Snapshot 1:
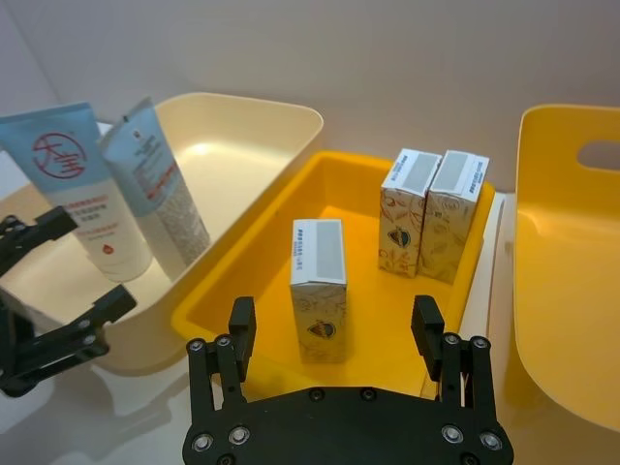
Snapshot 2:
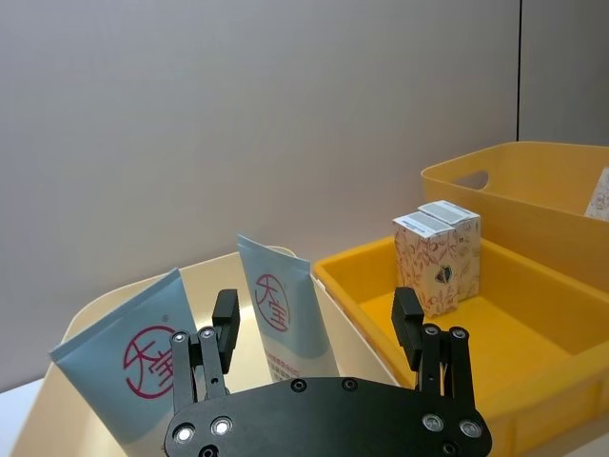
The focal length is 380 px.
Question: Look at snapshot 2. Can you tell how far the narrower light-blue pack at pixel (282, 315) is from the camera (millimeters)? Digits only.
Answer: 234

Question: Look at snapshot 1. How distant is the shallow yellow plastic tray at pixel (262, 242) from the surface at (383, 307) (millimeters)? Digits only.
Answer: 121

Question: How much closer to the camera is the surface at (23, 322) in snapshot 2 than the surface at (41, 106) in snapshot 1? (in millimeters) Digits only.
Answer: 277

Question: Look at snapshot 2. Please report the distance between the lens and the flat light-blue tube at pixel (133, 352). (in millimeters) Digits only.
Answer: 198

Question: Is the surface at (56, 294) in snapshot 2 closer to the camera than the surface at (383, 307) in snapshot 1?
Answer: no

